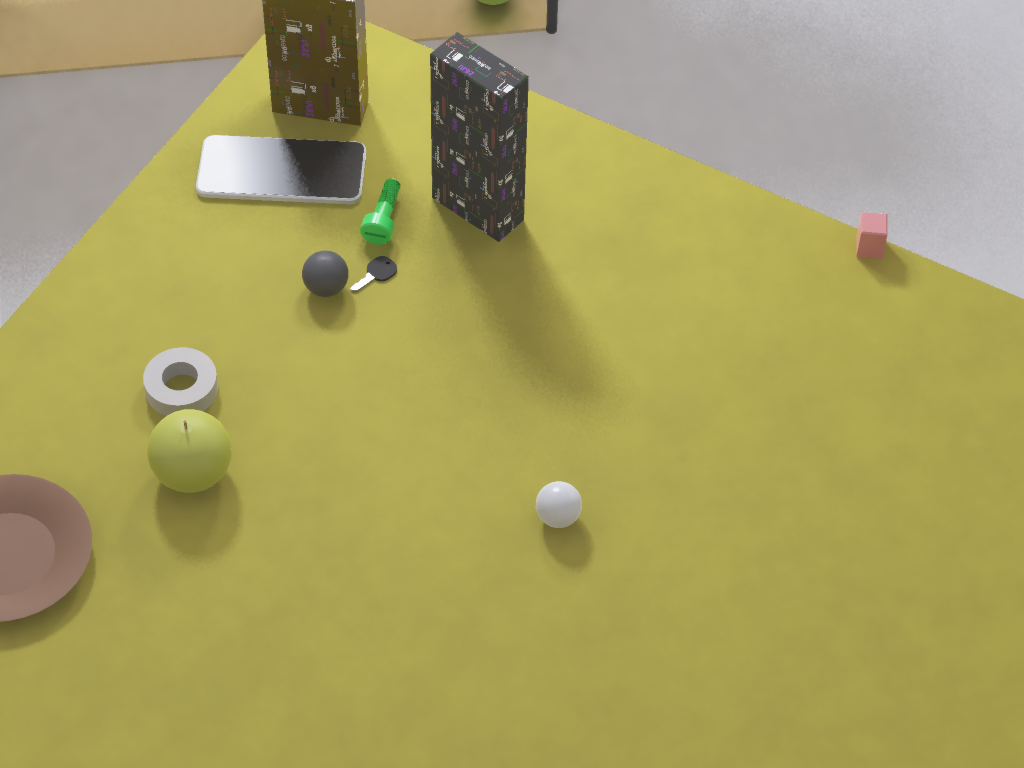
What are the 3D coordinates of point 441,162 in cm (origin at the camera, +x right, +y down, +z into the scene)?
(-6.6, -20.6, 224.0)

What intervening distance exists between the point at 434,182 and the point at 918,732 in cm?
69.9

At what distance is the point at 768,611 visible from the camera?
79.55 inches

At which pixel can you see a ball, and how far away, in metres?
[558,504], 2.038 metres

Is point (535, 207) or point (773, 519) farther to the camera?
point (535, 207)

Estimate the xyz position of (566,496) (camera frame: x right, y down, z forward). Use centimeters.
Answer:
(4.6, 9.6, 204.1)

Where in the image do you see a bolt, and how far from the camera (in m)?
(380, 220), 2.235 m

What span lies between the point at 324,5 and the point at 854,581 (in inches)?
28.35

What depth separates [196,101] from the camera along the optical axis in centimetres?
361.4

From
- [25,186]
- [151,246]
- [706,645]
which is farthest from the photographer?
[25,186]

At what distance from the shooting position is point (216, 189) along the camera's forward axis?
7.492 ft

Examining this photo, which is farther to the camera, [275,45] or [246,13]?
[246,13]

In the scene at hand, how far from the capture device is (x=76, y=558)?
202.5cm

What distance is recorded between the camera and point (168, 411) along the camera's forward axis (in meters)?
2.125

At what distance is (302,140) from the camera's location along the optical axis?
2.324 m

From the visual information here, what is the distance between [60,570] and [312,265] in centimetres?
37.1

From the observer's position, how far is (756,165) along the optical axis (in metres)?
3.555

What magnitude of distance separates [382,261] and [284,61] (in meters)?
0.224

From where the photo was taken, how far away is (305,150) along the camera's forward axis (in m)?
2.316
